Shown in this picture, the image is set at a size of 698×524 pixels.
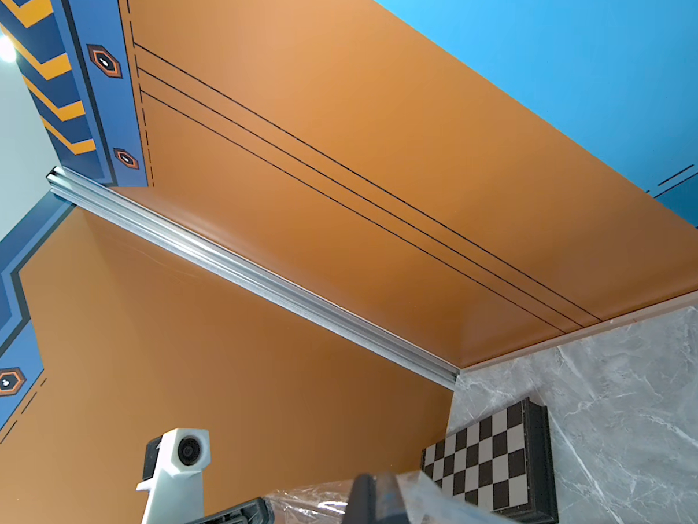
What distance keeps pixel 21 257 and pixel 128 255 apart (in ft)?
0.557

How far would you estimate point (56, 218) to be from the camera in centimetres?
81.0

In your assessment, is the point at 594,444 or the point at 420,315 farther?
the point at 420,315

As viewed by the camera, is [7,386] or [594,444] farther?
[7,386]

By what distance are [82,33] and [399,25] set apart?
1.374ft

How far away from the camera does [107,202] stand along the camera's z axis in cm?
82.6

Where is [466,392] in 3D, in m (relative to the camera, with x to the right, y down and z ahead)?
(0.263, 0.270, 0.840)

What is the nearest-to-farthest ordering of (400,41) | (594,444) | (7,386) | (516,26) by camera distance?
(516,26) → (400,41) → (594,444) → (7,386)

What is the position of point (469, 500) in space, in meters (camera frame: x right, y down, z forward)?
(0.202, 0.369, 0.622)

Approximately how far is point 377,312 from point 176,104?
0.519 metres

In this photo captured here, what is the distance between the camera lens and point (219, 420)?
29.67 inches

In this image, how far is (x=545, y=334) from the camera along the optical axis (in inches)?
27.19

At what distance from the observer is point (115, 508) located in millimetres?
658

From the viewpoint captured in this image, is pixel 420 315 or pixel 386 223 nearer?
pixel 386 223

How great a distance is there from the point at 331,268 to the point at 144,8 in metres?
0.458

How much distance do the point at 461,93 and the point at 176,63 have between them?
0.352m

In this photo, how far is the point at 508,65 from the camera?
0.361m

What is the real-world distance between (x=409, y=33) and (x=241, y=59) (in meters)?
0.203

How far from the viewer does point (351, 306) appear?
34.02 inches

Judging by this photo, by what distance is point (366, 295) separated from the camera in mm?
804

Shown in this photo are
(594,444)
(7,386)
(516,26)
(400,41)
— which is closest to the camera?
(516,26)

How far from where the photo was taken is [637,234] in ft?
1.487

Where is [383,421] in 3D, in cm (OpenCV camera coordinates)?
(7.8, 33.1, 85.1)
